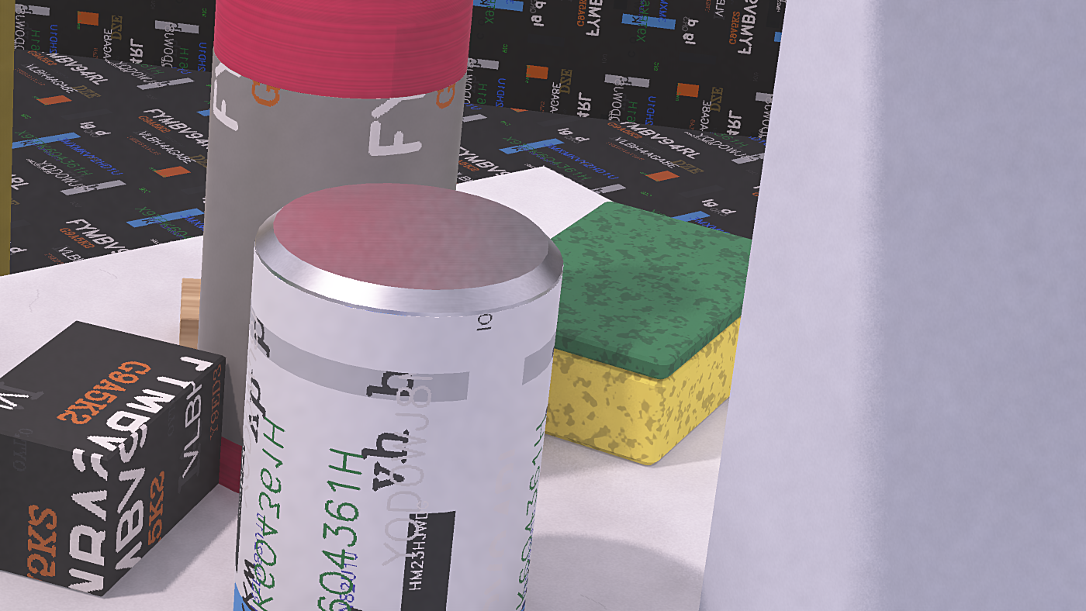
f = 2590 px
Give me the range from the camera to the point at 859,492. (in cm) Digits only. 59.1
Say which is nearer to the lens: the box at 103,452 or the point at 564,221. box at 103,452
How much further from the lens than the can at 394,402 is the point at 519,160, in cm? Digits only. 250.7
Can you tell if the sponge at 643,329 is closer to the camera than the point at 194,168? Yes.
